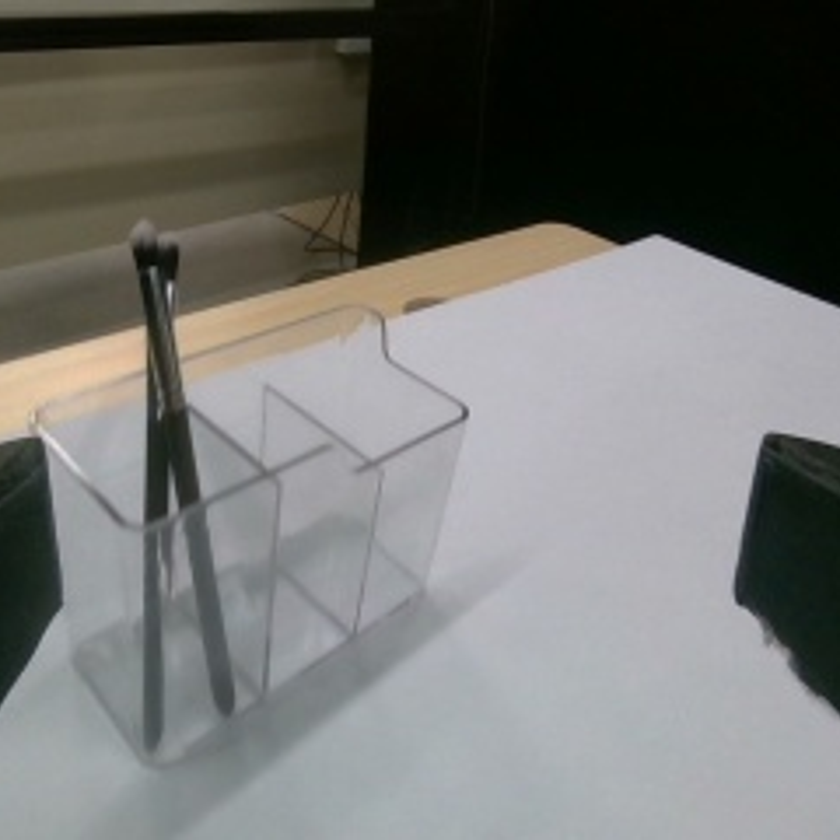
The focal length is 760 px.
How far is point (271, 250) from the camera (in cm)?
222.3
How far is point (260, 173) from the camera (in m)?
1.757
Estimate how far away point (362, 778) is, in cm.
23.3
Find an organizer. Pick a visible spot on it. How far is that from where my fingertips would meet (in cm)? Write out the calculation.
Where the fingertips would meet: at (388, 463), depth ≈ 11.2 cm
Organizer: at (309, 397), depth ≈ 27.8 cm
Forward = object depth − fingertip depth = 27.8 − 11.2 = 16.6 cm
Right of the fingertips ≈ -1.3 cm
Down from the fingertips ≈ -1.4 cm
Total distance = √(forward² + right² + down²) = √(16.6² + (-1.3)² + (-1.4)²) = 16.7 cm
